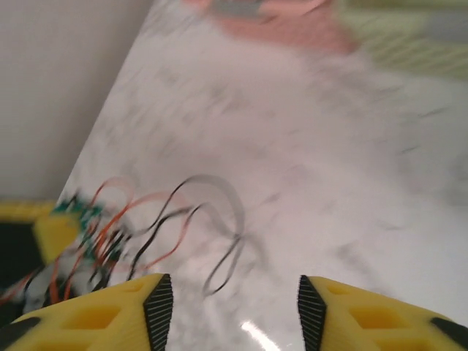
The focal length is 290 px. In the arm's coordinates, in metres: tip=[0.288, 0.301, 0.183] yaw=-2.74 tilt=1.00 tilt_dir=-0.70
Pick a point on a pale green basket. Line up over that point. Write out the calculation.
Pale green basket: at (405, 33)
Going straight down, the gripper lands at: (364, 293)
Gap right in the image ≈ 0.068 m
Gap up in the image ≈ 0.148 m
Image right, in the arm's axes = (cos(yaw), sin(yaw)) = (cos(-2.74), sin(-2.74)) = (-0.920, -0.391)
Image up, in the arm's axes = (-sin(yaw), cos(yaw)) = (0.391, -0.920)
Move = gap right · image right + gap up · image up = 0.068 · (-0.920, -0.391) + 0.148 · (0.391, -0.920) = (-0.005, -0.163) m
New position = tip + move = (0.288, 0.301) + (-0.005, -0.163) = (0.283, 0.138) m
Distance to move = √((-0.005)² + (-0.163)²) = 0.163 m
Lined up to begin with (within 0.02 m)? 0.163 ≥ 0.02, so no
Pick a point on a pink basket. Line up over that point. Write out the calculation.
Pink basket: at (304, 23)
Going straight down, the gripper lands at: (364, 293)
Gap right in the image ≈ 0.001 m
Gap up in the image ≈ 0.222 m
Image right, in the arm's axes = (cos(yaw), sin(yaw)) = (cos(-2.74), sin(-2.74)) = (-0.920, -0.391)
Image up, in the arm's axes = (-sin(yaw), cos(yaw)) = (0.391, -0.920)
Move = gap right · image right + gap up · image up = 0.001 · (-0.920, -0.391) + 0.222 · (0.391, -0.920) = (0.086, -0.205) m
New position = tip + move = (0.288, 0.301) + (0.086, -0.205) = (0.374, 0.096) m
Distance to move = √(0.086² + (-0.205)²) = 0.222 m
Lined up to begin with (within 0.02 m)? 0.222 ≥ 0.02, so no
